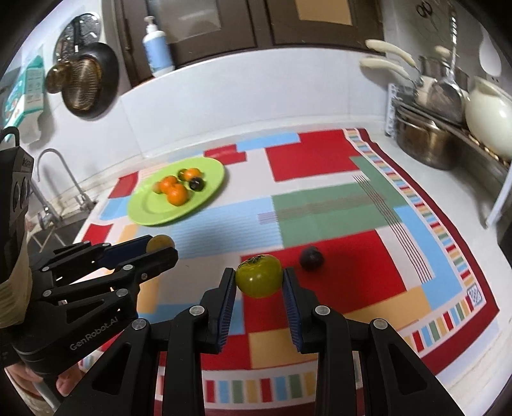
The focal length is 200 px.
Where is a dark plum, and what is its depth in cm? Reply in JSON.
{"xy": [311, 257], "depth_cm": 20.3}
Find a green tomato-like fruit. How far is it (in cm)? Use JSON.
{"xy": [259, 278], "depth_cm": 10.9}
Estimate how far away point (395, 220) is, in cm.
24.3
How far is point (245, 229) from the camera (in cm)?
27.6
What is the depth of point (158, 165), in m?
0.473
